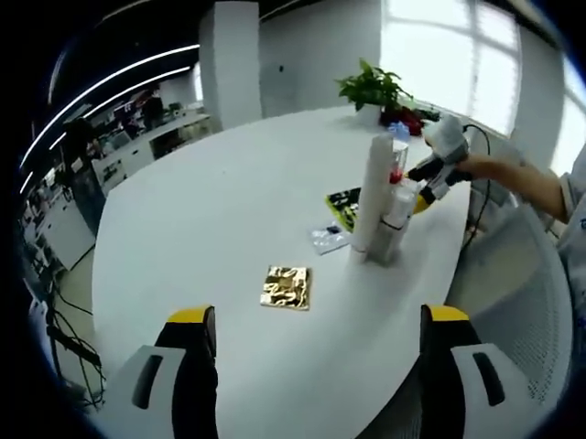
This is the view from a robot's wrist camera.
Q: In this picture, how far from the camera is the small gold foil packet at (x=286, y=290)?
A. 24.9 centimetres
B. 36.0 centimetres
C. 17.2 centimetres
A: A. 24.9 centimetres
Q: How wide is the small gold foil packet at (x=286, y=290) from the gripper's point of view?
A. 6.3 centimetres
B. 21.7 centimetres
C. 14.4 centimetres
D. 9.5 centimetres
A: A. 6.3 centimetres
Q: Give the 3D distance separating the small gold foil packet at (x=286, y=290) and the potted plant at (x=373, y=91).
A. 53.7 centimetres
B. 93.9 centimetres
C. 163.9 centimetres
D. 286.4 centimetres
A: B. 93.9 centimetres
Q: Range to the potted plant at (x=373, y=91)?
A. 158.7 centimetres
B. 34.0 centimetres
C. 73.5 centimetres
D. 15.7 centimetres
A: C. 73.5 centimetres
